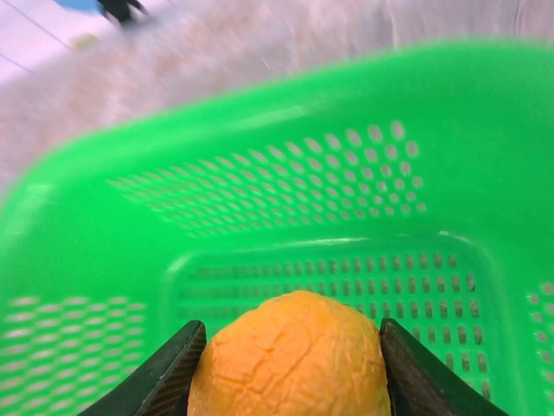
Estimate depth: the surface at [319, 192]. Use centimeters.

15.5 cm

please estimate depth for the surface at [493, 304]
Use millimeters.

155 mm

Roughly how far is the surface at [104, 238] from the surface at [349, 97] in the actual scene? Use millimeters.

146 mm

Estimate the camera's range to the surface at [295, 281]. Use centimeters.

19.7 cm

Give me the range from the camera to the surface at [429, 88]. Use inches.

3.9 in

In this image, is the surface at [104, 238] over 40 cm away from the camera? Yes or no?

no

